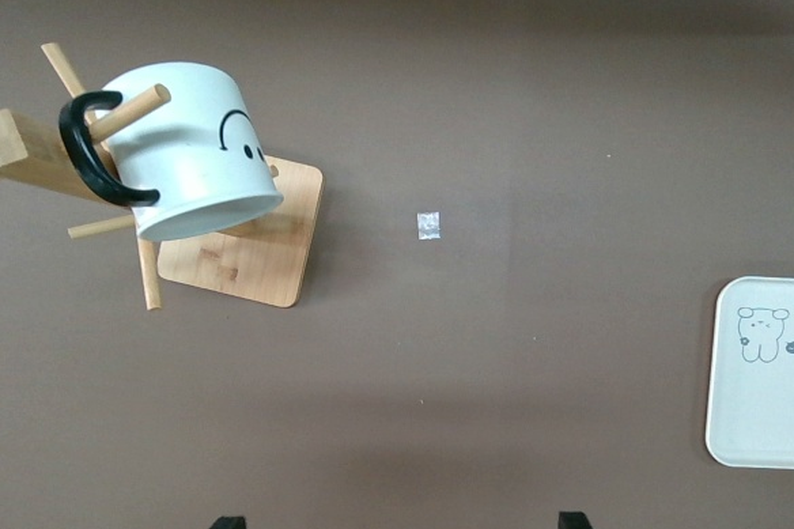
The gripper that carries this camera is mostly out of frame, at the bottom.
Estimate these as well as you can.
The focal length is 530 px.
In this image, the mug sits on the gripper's left.
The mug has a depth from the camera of 30.7 centimetres.
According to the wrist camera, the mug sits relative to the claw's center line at 14.4 centimetres up.
